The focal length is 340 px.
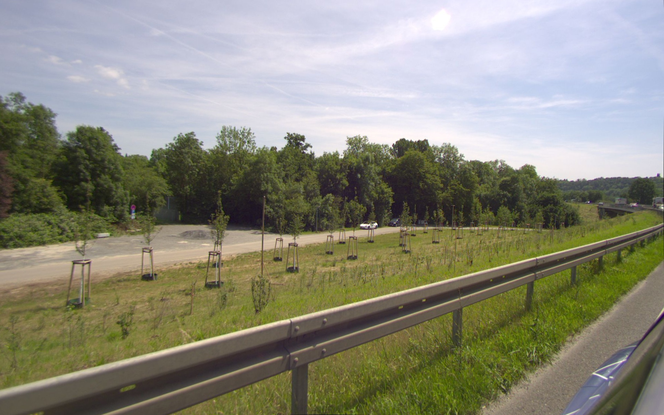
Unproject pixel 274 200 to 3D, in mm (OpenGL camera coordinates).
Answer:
(-7785, 396, -49953)

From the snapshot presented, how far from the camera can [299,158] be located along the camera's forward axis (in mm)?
78762

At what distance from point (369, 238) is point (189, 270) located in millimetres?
28645

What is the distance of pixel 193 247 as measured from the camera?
1334 inches

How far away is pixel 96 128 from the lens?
43.1m

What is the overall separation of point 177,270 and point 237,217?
1472 inches

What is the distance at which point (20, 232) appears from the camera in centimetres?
3178

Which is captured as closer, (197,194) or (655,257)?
(655,257)

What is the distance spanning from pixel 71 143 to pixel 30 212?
9459mm

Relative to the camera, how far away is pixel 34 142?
150 feet

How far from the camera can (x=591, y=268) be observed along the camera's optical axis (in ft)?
22.7

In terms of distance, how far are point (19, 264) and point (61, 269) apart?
14.3 feet

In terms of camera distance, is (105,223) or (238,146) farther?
(238,146)

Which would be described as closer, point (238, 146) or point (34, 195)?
point (34, 195)

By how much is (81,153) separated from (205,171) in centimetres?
2175

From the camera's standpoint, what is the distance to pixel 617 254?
28.9ft

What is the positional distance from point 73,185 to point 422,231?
5373cm

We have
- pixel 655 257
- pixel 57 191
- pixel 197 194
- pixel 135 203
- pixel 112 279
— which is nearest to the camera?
pixel 655 257

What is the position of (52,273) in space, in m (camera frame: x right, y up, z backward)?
(-16.90, -4.15, -21.09)

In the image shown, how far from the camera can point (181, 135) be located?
61365mm

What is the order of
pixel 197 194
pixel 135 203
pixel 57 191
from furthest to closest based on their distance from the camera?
pixel 197 194 → pixel 135 203 → pixel 57 191

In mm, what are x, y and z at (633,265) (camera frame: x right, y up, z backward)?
(6760, -1320, -7596)

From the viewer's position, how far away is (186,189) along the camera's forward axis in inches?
2297
